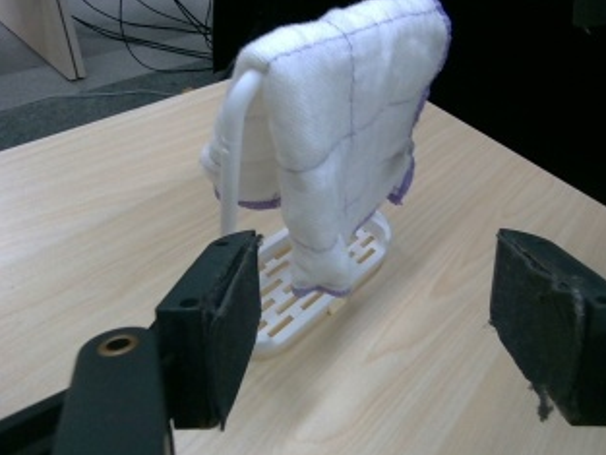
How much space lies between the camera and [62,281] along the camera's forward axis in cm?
30.1

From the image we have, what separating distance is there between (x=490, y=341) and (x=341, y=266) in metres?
0.176

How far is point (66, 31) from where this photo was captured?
143.1 centimetres

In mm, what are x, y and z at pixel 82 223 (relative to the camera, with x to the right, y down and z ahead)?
(-167, -3, 337)

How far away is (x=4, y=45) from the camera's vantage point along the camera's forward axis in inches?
63.10

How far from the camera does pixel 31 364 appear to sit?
0.261 metres

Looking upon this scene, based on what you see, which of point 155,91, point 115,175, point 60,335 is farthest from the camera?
point 155,91

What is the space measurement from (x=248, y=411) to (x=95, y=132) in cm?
29.8

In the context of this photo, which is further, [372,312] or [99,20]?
[99,20]

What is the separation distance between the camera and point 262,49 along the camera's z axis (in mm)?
150

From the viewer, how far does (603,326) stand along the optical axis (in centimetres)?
6.1

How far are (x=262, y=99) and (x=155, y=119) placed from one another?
1.033 feet

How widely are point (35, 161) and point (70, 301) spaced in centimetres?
15.1

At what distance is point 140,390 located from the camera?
6.1cm

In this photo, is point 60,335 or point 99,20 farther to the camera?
point 99,20

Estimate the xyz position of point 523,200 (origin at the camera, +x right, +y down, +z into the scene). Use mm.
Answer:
(242, -30, 439)

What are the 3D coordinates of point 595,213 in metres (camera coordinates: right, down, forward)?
(0.330, -0.015, 0.441)

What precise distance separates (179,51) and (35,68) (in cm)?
50.6

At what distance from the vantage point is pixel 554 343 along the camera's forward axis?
0.224 feet

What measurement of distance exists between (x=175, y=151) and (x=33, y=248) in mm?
145

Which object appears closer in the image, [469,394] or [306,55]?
[306,55]

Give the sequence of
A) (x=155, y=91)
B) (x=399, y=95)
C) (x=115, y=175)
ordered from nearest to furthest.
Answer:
(x=399, y=95) < (x=115, y=175) < (x=155, y=91)

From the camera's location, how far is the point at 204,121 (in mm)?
450
